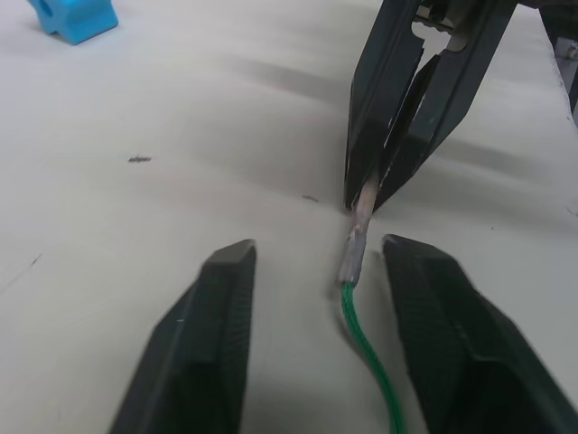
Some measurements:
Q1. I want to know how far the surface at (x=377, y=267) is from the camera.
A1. about 104 mm

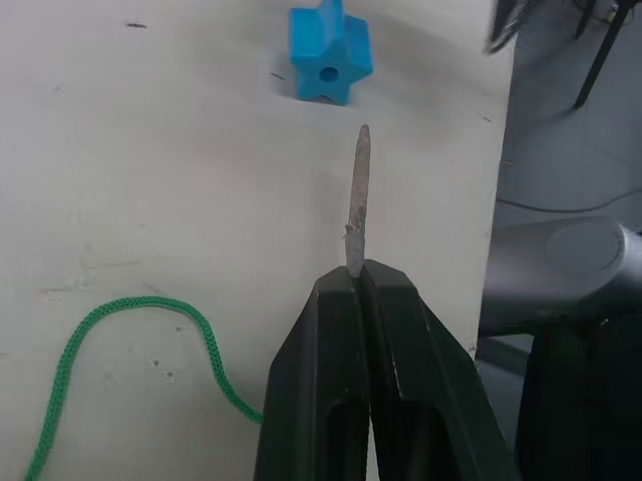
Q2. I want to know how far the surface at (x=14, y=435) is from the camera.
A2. about 94 mm

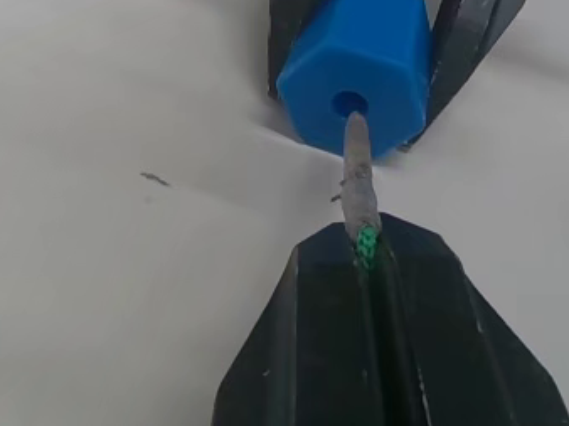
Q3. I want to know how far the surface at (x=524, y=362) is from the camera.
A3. about 67 mm

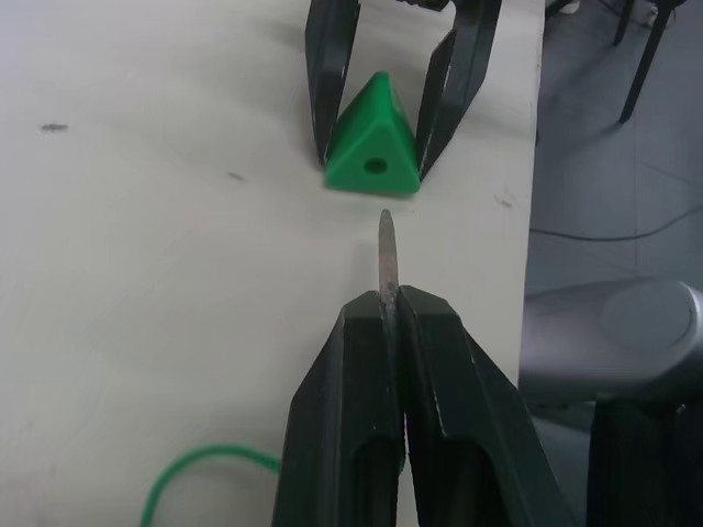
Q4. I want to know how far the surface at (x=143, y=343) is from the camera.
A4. about 111 mm

